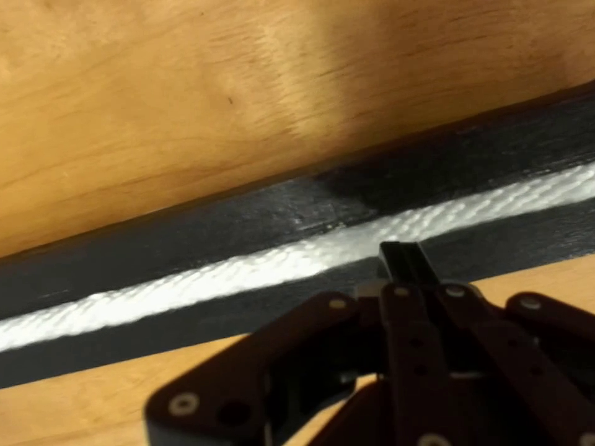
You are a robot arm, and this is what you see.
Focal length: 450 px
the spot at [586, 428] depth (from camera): 6.9 cm
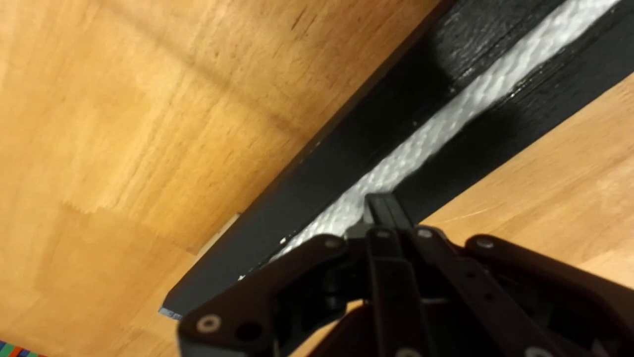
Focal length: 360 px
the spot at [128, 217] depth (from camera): 27.9 cm
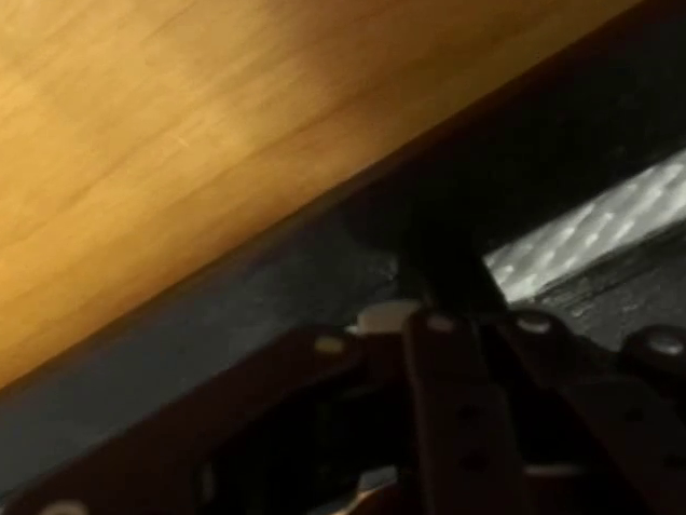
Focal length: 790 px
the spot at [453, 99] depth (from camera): 20.5 cm
